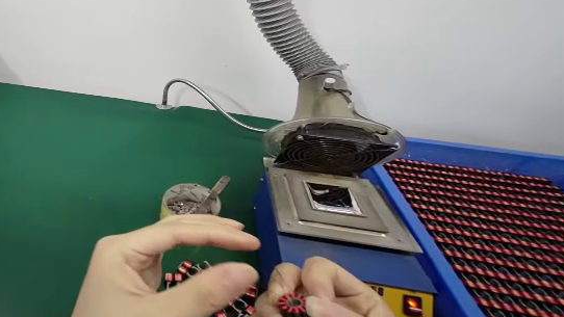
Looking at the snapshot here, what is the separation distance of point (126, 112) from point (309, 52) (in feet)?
1.66

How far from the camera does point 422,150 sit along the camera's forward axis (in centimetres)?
78.0

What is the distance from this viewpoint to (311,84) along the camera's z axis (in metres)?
0.58

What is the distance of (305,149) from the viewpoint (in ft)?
1.65

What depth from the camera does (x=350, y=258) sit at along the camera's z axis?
44.0 cm

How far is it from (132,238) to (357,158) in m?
0.40

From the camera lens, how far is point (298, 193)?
47.5 cm

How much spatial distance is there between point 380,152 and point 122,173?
58.8 centimetres

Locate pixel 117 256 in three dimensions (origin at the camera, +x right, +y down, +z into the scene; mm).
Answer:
(-80, 67, 164)

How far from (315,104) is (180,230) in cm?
42.6

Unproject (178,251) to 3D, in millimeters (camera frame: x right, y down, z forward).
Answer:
(-138, 167, 469)

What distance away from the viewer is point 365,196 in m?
0.51

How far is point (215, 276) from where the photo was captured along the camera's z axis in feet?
0.54

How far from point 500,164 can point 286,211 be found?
1.779ft

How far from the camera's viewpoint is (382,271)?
438mm

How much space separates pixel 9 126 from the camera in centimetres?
73.1

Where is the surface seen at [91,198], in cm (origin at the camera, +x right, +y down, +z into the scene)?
(-46.9, 15.2, 78.4)
